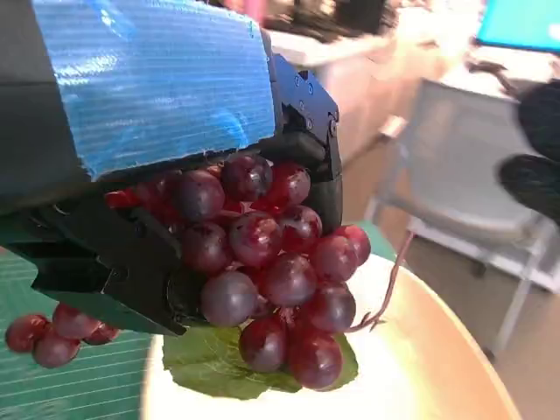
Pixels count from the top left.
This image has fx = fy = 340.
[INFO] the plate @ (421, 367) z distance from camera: 29.4 centimeters.
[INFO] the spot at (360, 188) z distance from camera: 200.8 centimeters.
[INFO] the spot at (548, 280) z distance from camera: 144.0 centimeters.
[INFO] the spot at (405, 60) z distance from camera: 230.1 centimeters.
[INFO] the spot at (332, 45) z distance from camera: 149.4 centimeters.
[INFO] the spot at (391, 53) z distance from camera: 209.6 centimeters.
